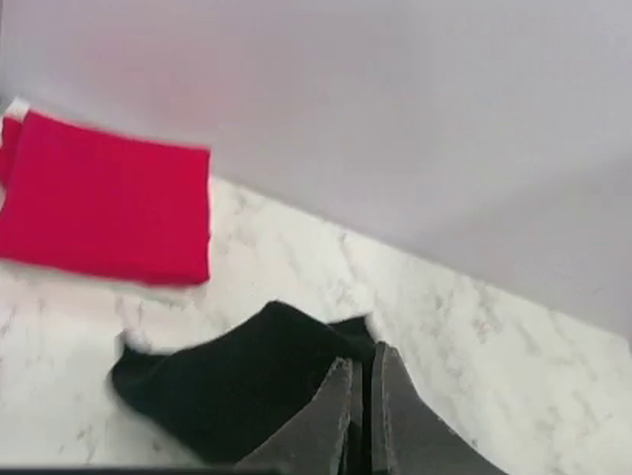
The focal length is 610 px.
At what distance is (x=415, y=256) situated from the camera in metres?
0.989

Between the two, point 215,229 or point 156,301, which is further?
point 215,229

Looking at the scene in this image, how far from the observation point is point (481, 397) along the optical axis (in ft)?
2.785

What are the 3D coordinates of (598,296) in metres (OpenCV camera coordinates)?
(0.505, 0.105, 1.030)

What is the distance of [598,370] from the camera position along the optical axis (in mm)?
1007

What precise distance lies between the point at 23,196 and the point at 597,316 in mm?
939

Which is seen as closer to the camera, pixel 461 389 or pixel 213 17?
pixel 213 17

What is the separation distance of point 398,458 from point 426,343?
817 millimetres

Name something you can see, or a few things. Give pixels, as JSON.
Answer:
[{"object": "black cloth", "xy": [228, 383]}]

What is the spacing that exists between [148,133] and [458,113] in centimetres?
42.3

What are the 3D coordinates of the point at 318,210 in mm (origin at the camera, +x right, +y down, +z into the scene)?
(5, -40, 941)

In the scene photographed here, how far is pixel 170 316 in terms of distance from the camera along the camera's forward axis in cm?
72.3

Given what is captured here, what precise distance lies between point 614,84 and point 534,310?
43.3cm

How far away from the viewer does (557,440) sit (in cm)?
85.5

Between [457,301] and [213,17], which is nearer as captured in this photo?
[213,17]

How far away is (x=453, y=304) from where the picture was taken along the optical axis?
95.4cm

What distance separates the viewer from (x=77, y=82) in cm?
82.2

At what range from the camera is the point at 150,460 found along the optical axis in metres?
0.605
